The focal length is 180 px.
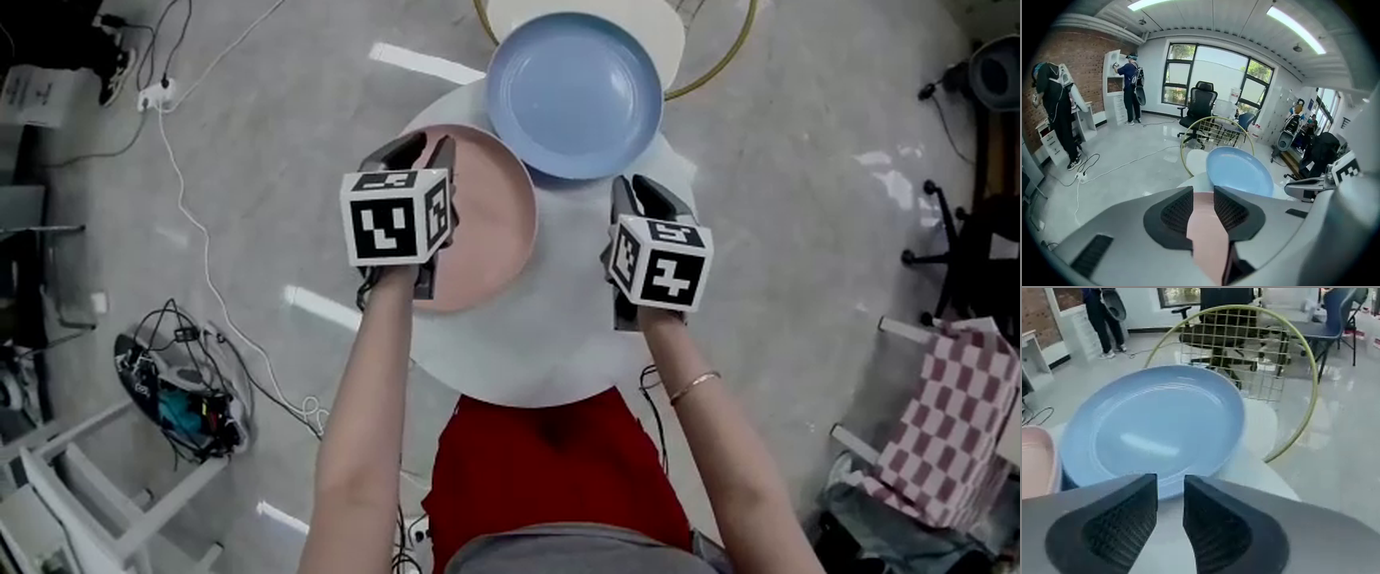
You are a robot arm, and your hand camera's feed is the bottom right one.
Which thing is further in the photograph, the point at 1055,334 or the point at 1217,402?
the point at 1055,334

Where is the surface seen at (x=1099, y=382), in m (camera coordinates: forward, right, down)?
(1.671, -1.086, -0.482)

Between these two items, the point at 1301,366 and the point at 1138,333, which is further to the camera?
the point at 1138,333

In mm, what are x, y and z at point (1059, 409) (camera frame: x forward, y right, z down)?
(1393, -1349, -151)

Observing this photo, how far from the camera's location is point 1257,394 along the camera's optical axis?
136.6cm

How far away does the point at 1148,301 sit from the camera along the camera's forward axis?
97.75 inches

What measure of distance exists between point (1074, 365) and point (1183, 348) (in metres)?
1.692

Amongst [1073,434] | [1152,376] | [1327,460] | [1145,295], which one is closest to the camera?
[1073,434]

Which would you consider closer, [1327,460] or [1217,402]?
[1217,402]

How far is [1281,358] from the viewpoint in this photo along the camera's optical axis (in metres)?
1.561

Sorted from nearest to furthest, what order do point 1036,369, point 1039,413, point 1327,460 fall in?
point 1327,460 → point 1039,413 → point 1036,369

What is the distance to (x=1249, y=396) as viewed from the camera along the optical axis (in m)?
1.348

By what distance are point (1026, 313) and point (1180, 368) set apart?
3095 millimetres

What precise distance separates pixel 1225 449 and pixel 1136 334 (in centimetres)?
350.0

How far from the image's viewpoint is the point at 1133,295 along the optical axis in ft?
8.092

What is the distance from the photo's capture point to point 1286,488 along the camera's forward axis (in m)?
0.179

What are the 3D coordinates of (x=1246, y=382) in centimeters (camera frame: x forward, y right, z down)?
(146.0, 38.2, -38.7)

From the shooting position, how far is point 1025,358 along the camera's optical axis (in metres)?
1.610

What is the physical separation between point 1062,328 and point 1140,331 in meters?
1.461

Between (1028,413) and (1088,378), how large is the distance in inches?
31.34

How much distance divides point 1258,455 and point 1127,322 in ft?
11.971

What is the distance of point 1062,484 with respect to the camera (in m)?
0.165

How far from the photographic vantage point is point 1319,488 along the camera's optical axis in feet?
2.727
